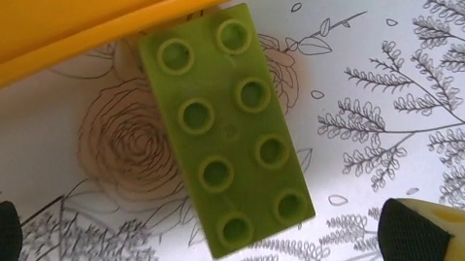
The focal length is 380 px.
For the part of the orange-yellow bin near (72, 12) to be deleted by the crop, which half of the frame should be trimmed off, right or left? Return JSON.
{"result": "left"}
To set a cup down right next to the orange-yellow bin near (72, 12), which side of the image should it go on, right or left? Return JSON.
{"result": "left"}
